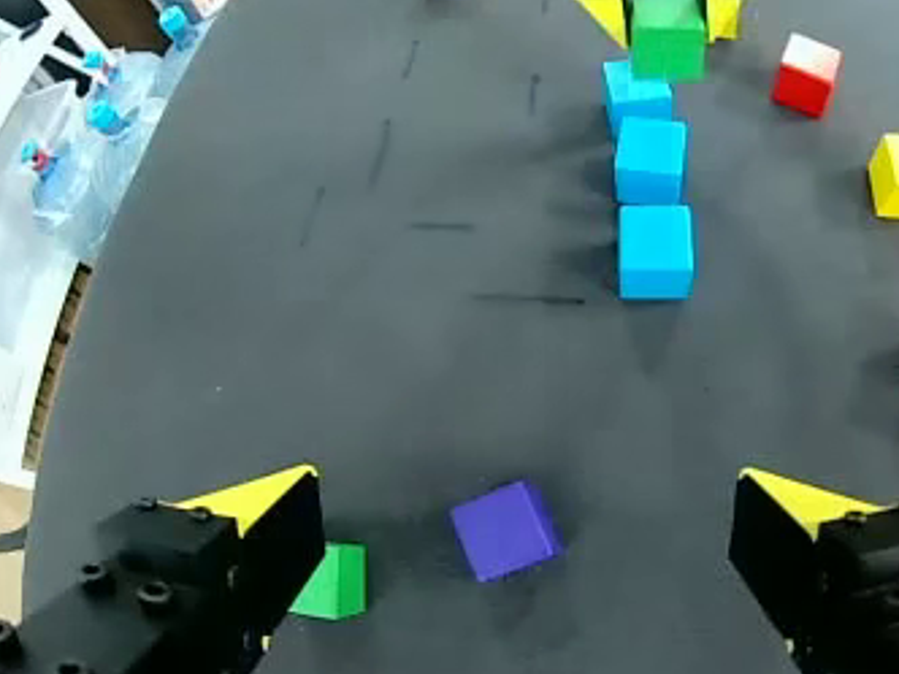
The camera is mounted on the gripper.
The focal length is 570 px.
Between the blue cube at 656,263 and the small purple cube at 507,534, the one closer to the camera is the small purple cube.
A grasp on the blue cube at 656,263 requires a jaw opening of about 2.9 centimetres.
